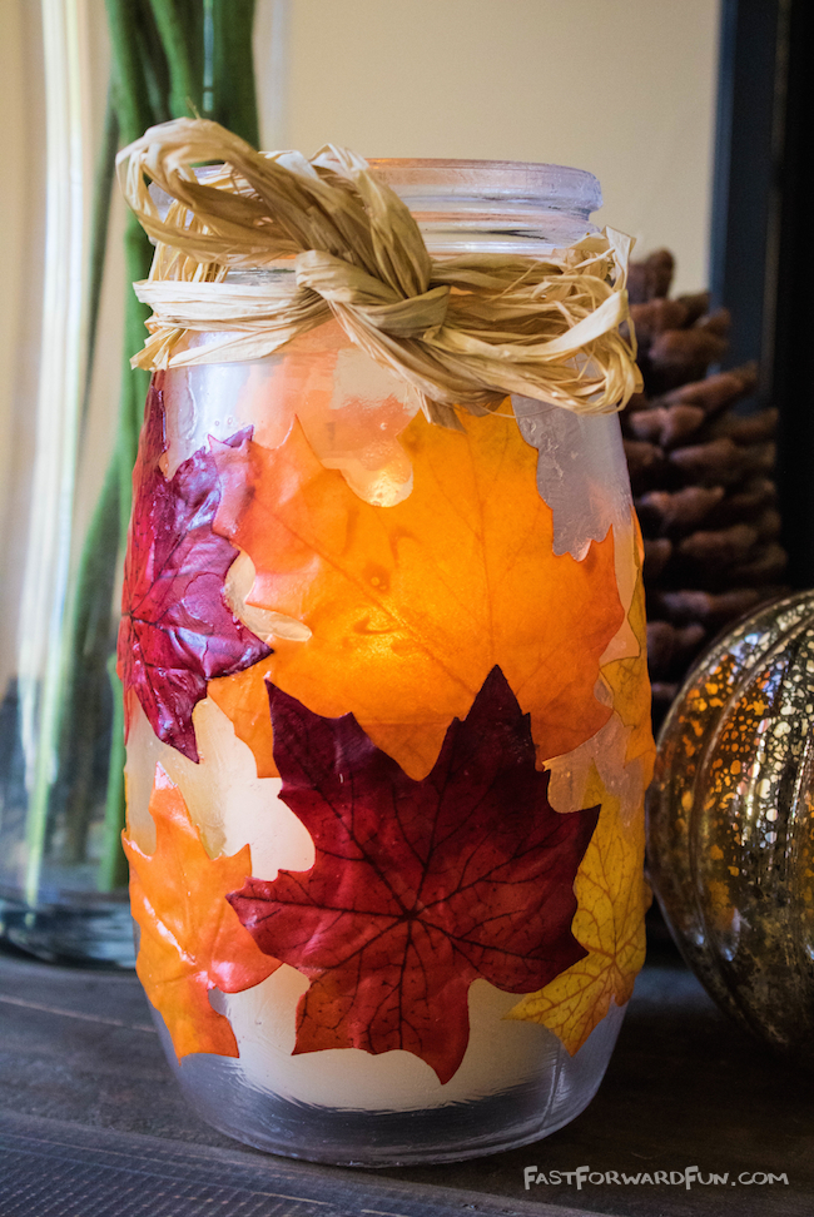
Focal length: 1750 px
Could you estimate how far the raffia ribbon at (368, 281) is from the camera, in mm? Somewhere near 284 millimetres.
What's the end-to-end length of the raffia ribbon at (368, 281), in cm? Roughly 8.8 centimetres at its longest.
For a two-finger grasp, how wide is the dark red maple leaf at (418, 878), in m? I'd put it at 0.068 metres.
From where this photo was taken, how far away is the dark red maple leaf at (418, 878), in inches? The dark red maple leaf at (418, 878) sits about 11.6 inches away.
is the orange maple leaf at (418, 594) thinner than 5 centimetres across No.
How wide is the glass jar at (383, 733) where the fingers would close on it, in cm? I'd say 8.9 centimetres.
